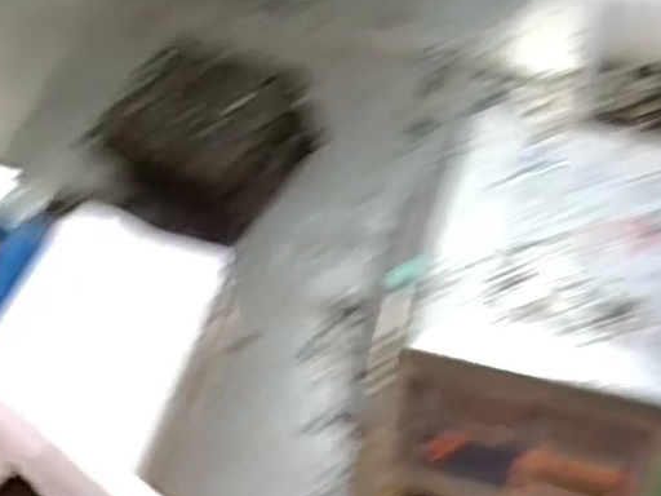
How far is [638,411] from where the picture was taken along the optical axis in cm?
52.2

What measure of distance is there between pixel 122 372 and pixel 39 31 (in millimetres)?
751

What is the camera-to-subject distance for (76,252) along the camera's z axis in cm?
84.1

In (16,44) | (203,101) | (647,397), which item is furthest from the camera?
(16,44)

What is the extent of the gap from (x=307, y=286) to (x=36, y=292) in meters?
0.275

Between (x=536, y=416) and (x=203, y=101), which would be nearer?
(x=536, y=416)

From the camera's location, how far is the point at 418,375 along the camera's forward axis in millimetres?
564

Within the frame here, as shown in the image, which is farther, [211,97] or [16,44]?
[16,44]

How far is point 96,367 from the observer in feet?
2.606

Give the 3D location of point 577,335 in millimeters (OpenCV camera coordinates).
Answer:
(179, 63, 544)

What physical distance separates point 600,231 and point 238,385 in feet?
1.469

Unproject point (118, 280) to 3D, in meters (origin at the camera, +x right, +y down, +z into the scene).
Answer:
(-0.218, 0.035, 0.837)

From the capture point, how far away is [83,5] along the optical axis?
134.7 centimetres

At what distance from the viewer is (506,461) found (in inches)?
21.88

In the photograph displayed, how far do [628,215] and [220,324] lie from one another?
454mm

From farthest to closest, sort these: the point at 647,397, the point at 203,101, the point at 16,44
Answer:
the point at 16,44, the point at 203,101, the point at 647,397

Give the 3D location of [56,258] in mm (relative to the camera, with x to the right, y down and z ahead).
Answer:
(-277, 12, 833)

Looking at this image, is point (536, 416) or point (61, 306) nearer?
point (536, 416)

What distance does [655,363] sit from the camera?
523 mm

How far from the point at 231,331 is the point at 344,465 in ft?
0.636

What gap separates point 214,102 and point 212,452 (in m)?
0.389

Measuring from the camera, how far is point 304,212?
981 millimetres

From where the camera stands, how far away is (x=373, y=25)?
1.198 metres
